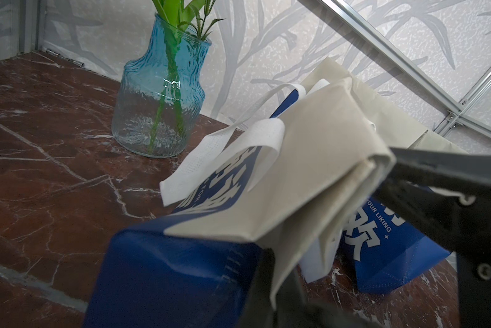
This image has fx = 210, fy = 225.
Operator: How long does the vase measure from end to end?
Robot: About 195 mm.
